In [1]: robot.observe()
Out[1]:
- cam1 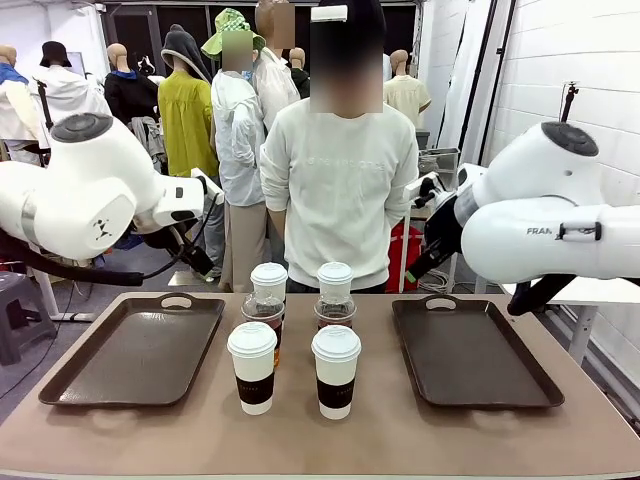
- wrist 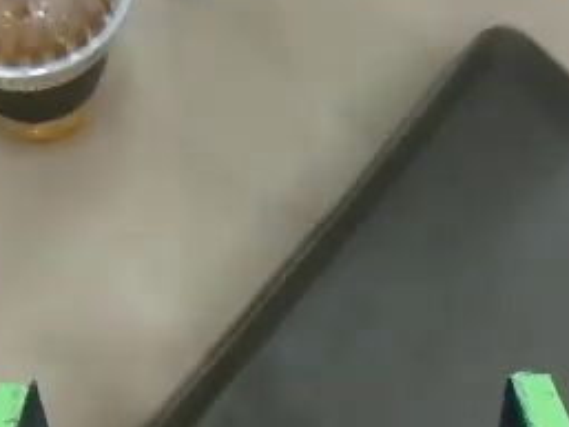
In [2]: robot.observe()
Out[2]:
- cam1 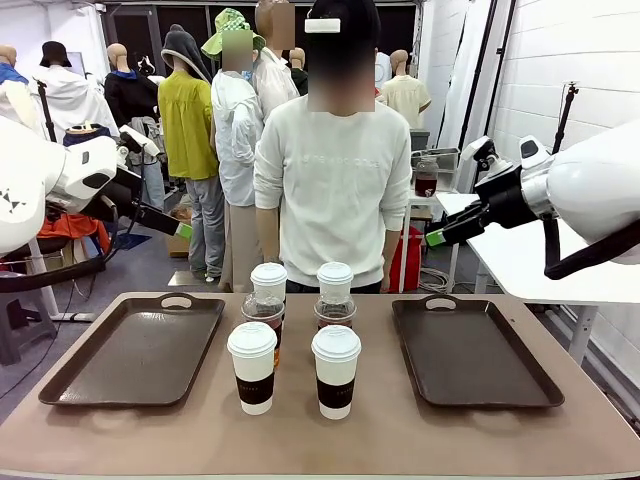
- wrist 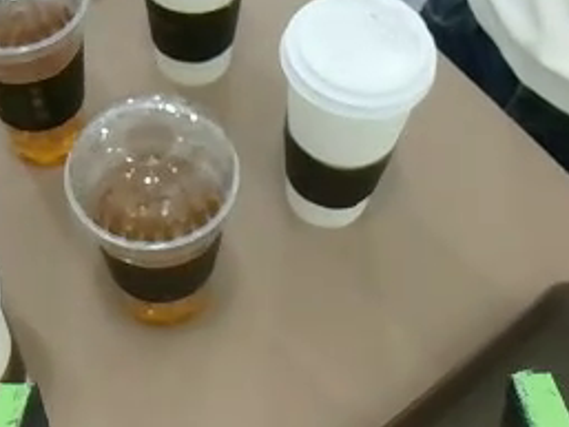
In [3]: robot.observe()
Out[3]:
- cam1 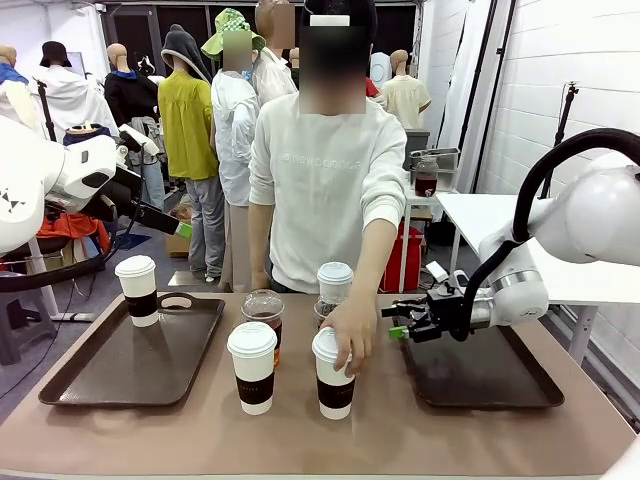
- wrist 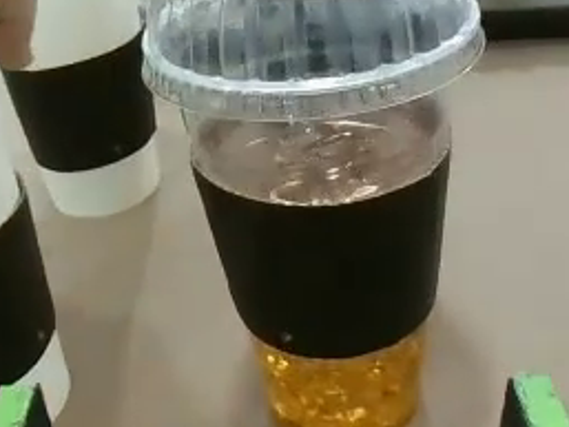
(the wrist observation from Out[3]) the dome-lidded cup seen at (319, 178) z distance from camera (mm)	193
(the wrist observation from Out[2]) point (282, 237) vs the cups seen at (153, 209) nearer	cups seen at (153, 209)
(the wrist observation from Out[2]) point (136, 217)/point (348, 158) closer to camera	point (136, 217)
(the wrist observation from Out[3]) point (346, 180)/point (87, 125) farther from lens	point (87, 125)
